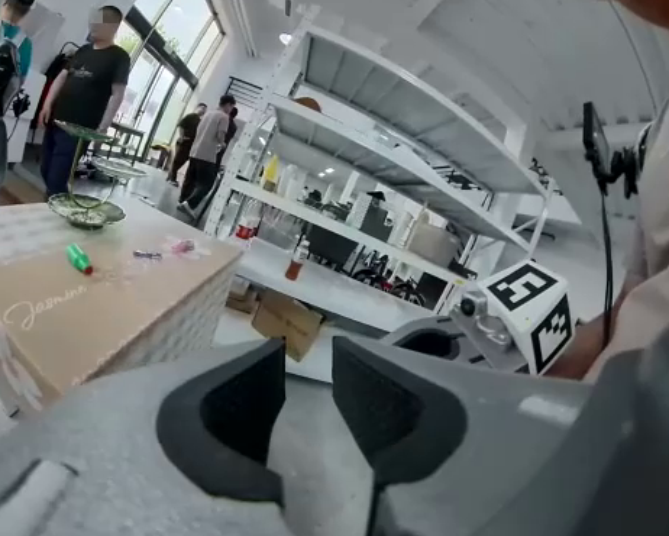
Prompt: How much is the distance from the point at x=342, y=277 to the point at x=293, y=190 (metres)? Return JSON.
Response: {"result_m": 0.85}

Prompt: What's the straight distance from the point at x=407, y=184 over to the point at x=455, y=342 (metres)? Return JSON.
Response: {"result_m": 1.36}

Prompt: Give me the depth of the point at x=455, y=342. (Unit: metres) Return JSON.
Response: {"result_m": 0.19}

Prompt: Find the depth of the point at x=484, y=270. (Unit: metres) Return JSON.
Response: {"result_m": 1.83}

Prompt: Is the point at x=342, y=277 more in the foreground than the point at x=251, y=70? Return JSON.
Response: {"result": true}

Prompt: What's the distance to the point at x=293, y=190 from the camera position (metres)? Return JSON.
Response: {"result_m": 1.01}

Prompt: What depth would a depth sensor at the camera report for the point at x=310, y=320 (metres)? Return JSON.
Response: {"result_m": 1.27}

